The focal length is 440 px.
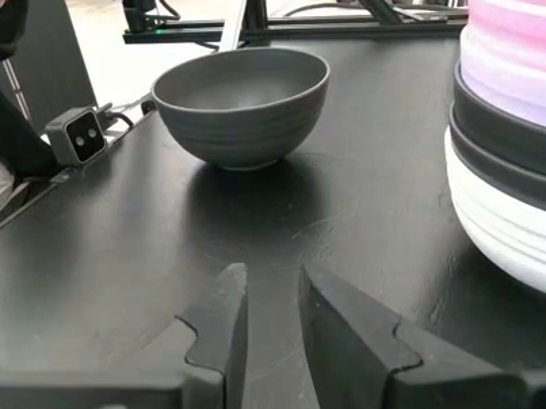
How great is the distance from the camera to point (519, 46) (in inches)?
7.01

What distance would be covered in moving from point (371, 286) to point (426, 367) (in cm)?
21.2

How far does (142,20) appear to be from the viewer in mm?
802

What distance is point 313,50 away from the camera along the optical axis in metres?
0.658

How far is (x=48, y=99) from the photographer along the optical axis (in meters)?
2.502

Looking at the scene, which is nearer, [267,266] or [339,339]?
[339,339]

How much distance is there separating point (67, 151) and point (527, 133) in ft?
1.212

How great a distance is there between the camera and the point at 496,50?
0.624 feet

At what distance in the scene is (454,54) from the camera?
0.584m

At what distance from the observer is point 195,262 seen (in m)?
0.295

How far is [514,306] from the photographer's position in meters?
0.249

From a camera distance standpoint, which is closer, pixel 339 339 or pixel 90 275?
pixel 339 339

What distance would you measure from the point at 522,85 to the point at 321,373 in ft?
0.503

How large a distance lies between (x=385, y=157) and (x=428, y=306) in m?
0.170

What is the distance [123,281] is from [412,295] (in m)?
0.180

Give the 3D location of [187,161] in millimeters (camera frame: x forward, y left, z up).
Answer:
(415, 83, 41)

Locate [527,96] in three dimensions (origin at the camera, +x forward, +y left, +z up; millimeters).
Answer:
(185, -101, 43)

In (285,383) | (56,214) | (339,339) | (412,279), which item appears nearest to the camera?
(339,339)

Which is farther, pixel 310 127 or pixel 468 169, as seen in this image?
pixel 310 127

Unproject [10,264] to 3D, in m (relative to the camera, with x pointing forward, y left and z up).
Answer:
(0.305, 0.194, -0.045)

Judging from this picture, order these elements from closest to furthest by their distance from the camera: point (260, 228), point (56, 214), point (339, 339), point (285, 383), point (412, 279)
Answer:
point (339, 339) → point (285, 383) → point (412, 279) → point (260, 228) → point (56, 214)

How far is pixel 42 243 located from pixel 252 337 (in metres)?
0.192

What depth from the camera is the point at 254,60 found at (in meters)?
0.425
